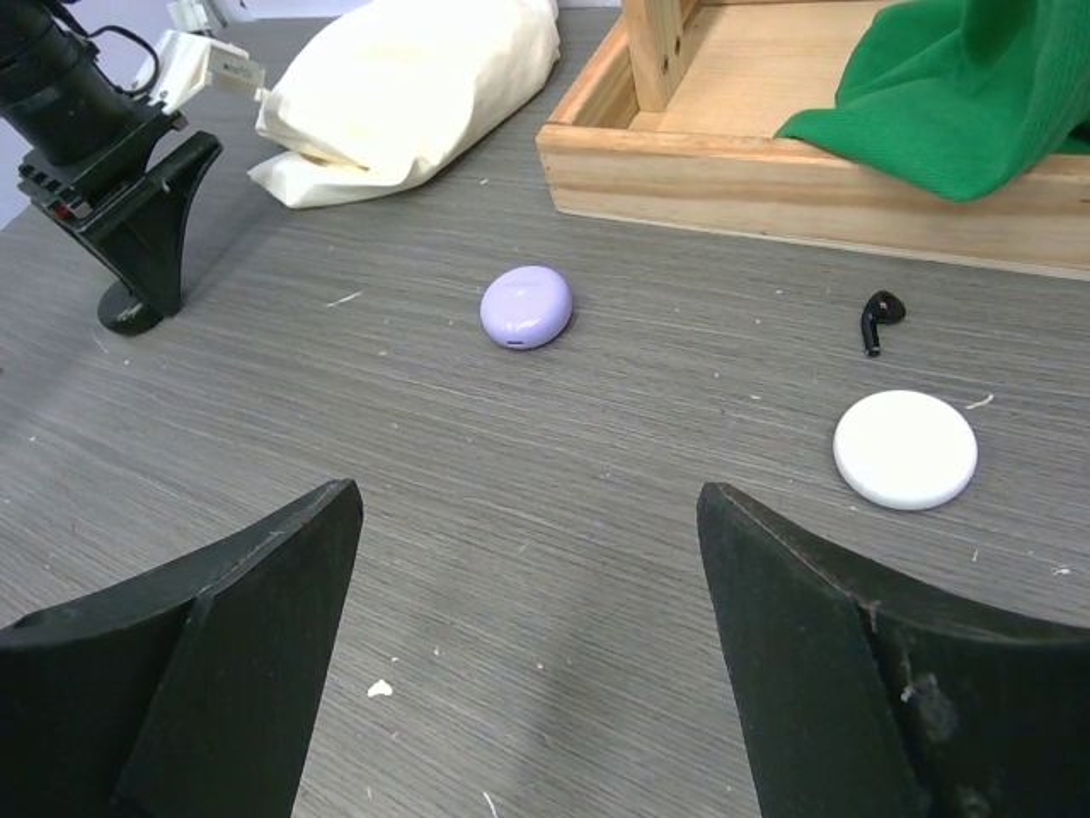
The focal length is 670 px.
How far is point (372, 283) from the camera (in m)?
0.417
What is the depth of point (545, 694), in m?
0.253
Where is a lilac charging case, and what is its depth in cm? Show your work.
Position in the image: (528, 302)
Endpoints: (481, 307), (571, 307)
Span in the image = 571 − 481 = 90 px
Real span ≈ 4.8 cm
Distance = focal length × real span ÷ span in the image = 670 × 4.8 ÷ 90 = 35.7 cm
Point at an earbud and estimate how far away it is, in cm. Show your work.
Position in the image: (883, 307)
Endpoints: (863, 342), (895, 296)
Span in the image = √((895 − 863)² + (342 − 296)²) = 56 px
Real span ≈ 2.6 cm
Distance = focal length × real span ÷ span in the image = 670 × 2.6 ÷ 56 = 31.1 cm
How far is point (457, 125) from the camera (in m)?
0.440
